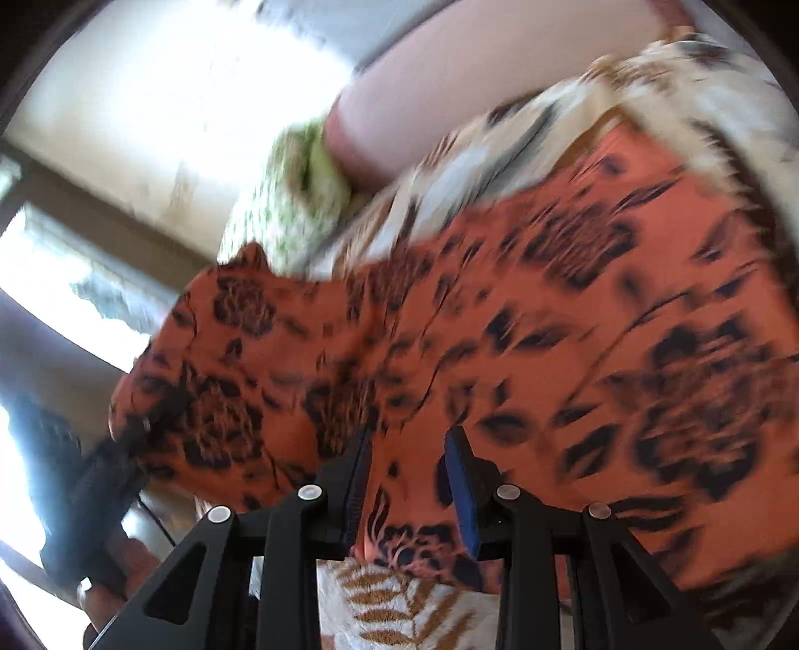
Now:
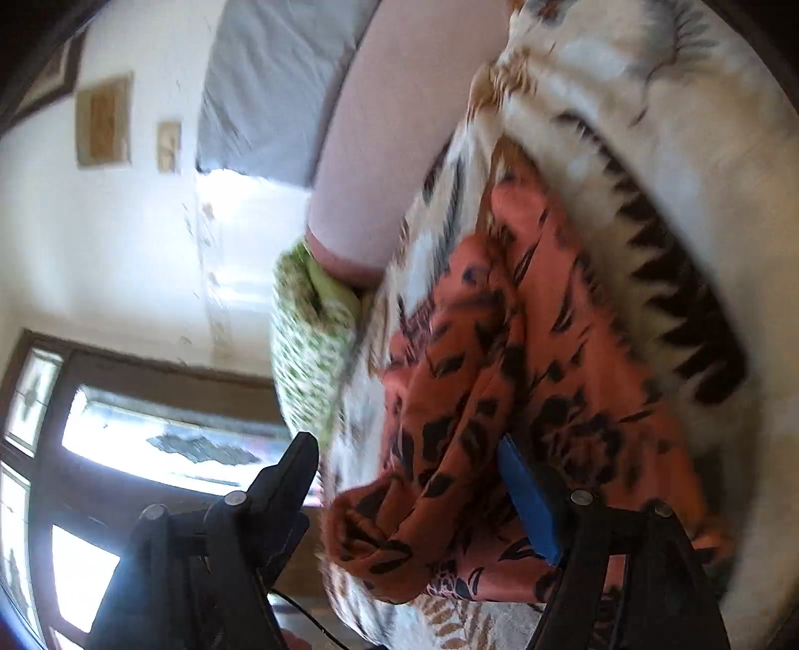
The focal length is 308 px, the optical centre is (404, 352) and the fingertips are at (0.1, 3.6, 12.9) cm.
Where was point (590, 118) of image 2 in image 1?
[733, 136]
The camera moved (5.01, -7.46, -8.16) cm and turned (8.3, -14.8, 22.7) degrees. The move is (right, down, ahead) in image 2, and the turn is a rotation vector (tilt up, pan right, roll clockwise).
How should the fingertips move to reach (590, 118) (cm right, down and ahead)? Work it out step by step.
Same point in image 1: (733, 136)
Lens distortion: too large to triangulate
Depth: about 13.1 cm
Right of the camera: about 12.3 cm
Down from the camera: about -15.6 cm
From the fingertips = (right, down, depth) - fingertips = (12.3, -15.6, 13.1) - (0.1, 3.6, 12.9) = (12.2, -19.2, 0.2) cm
Is that point where the fingertips would close? no
